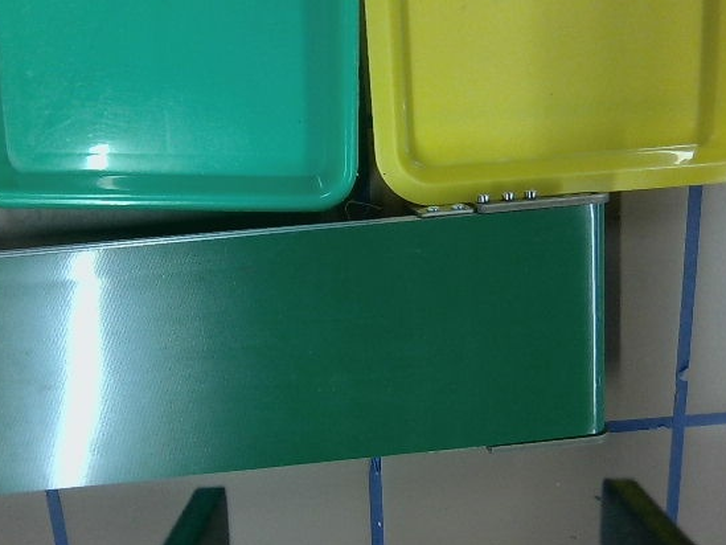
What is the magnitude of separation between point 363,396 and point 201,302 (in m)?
0.114

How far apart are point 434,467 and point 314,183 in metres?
0.236

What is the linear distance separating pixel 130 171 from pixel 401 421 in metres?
0.243

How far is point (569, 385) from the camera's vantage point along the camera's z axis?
1.261ft

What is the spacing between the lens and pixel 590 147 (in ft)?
1.379

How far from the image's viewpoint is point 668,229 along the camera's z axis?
0.437m

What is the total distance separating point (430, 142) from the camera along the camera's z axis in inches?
16.34

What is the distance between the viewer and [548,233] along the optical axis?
1.197 feet

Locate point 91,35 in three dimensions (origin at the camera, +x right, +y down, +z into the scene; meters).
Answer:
(-0.173, -0.152, 0.391)

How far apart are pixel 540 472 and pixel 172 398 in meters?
0.285

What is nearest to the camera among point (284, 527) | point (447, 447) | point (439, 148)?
point (447, 447)

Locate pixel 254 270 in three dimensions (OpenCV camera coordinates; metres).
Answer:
(-0.064, -0.001, 0.363)

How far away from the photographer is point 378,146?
389mm

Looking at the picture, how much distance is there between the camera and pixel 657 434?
18.60 inches

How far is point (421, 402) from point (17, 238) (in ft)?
0.964

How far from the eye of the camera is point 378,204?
42.6 cm

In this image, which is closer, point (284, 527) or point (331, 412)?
point (331, 412)

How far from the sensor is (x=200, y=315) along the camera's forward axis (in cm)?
36.8

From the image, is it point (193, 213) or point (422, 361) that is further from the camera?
point (193, 213)

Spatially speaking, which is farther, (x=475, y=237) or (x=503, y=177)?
(x=503, y=177)

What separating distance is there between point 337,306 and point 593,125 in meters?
0.217

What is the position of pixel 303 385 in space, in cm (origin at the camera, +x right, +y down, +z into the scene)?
(-3.7, 7.0, 37.8)

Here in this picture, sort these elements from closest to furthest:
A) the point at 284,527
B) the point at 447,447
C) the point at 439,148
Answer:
the point at 447,447
the point at 439,148
the point at 284,527
